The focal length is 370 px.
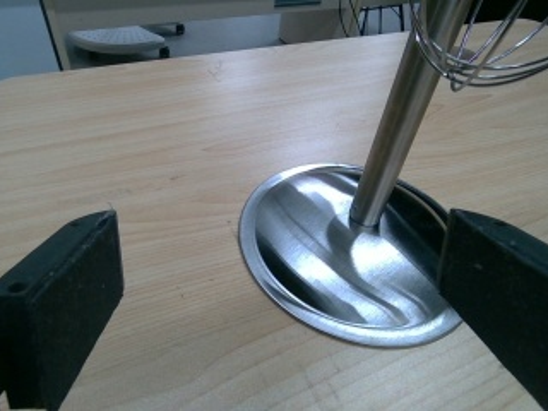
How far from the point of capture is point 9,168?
0.835ft

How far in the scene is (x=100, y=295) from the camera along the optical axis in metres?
0.078

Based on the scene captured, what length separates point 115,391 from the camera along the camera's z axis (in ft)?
0.522

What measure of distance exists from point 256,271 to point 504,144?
27.2 centimetres

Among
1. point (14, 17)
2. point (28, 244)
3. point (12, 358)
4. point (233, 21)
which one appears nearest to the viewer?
point (12, 358)

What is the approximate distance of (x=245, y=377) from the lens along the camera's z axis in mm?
172

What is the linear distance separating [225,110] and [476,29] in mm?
469

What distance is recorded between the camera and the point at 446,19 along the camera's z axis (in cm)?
15.3

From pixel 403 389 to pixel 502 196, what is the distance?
186 mm

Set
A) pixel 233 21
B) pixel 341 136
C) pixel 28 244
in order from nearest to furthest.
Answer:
pixel 28 244 → pixel 341 136 → pixel 233 21

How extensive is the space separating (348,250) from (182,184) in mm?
124

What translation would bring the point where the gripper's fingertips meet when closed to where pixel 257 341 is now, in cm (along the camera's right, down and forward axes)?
(-0.8, 6.2, 7.3)

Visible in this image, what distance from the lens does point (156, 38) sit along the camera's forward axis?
1.728m

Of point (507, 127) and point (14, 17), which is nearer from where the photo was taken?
point (507, 127)

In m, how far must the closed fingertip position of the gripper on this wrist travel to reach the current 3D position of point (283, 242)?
0.118

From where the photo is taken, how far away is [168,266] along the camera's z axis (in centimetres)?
21.2

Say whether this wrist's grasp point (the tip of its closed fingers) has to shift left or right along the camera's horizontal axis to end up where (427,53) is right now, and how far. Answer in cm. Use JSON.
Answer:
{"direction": "right", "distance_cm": 6.4}

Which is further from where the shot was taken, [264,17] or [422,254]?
[264,17]

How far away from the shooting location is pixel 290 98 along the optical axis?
373 millimetres

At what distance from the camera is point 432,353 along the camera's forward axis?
0.637 feet

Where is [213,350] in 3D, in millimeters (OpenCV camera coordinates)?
(-30, 71, 179)

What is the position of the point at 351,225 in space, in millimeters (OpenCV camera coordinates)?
(49, 13, 243)

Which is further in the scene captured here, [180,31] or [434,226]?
[180,31]

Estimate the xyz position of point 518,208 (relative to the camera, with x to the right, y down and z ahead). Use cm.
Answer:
(17.7, 0.2, 28.7)

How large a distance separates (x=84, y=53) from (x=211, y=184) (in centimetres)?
183.6

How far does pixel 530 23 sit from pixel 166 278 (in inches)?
29.12

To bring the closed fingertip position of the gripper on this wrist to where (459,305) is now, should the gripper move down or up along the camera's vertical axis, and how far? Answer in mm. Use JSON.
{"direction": "down", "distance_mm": 17}
